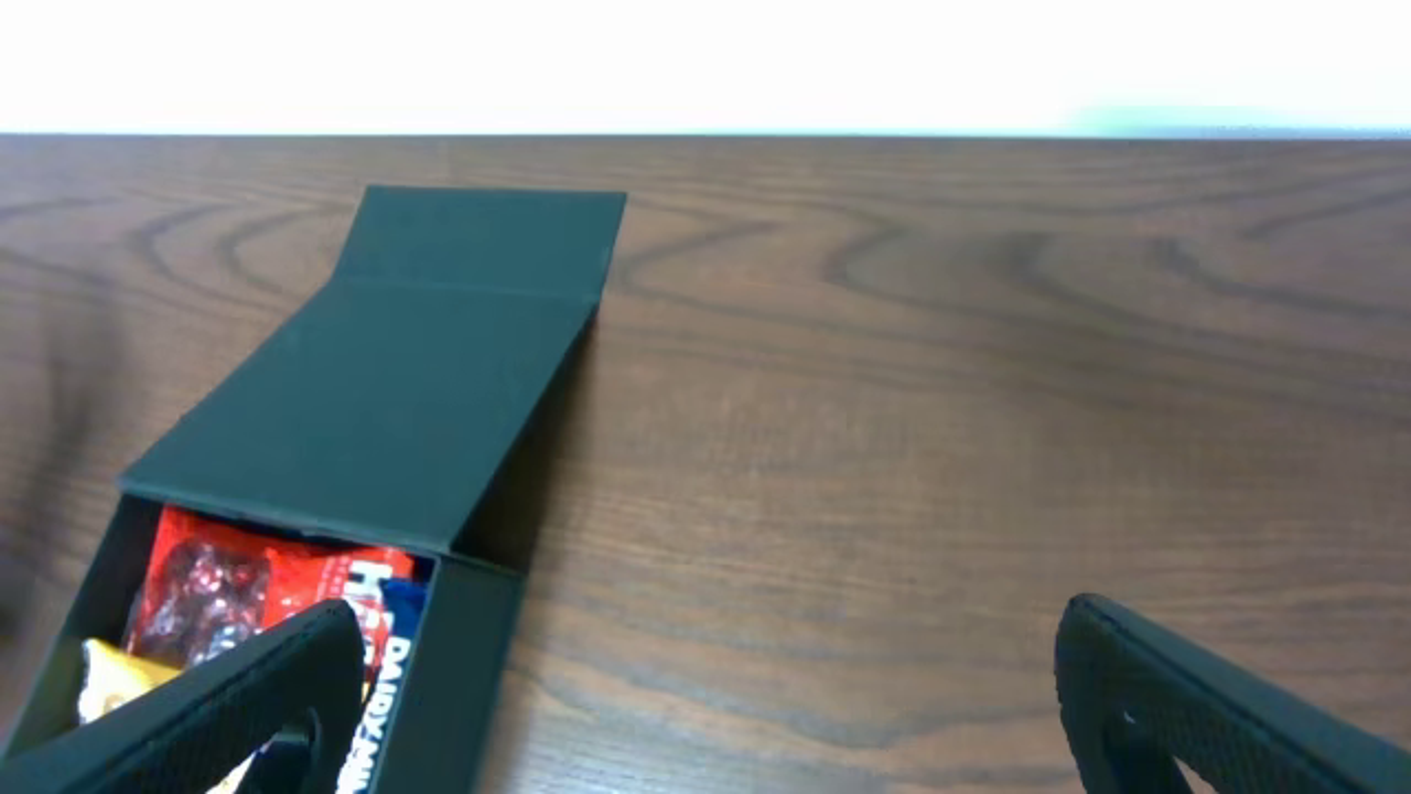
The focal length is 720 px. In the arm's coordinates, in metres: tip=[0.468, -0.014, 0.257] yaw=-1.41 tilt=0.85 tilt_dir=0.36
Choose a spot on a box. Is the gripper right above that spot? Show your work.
Box: at (345, 444)
Going straight down, the gripper lands at: (826, 684)
Error right in the picture ≈ -0.232 m
Error up in the picture ≈ 0.112 m
Picture right, in the arm's axes = (cos(yaw), sin(yaw)) = (cos(-1.41), sin(-1.41)) = (0.160, -0.987)
Picture up, in the arm's axes = (-sin(yaw), cos(yaw)) = (0.987, 0.160)
Move = error right × picture right + error up × picture up = -0.232 × (0.160, -0.987) + 0.112 × (0.987, 0.160) = (0.073, 0.247) m
Goal = tip + move = (0.468, -0.014) + (0.073, 0.247) = (0.541, 0.233) m
Length of the move = √(0.073² + 0.247²) = 0.258 m
Lined up (within 0.02 m)? 0.258 ≥ 0.02, so no
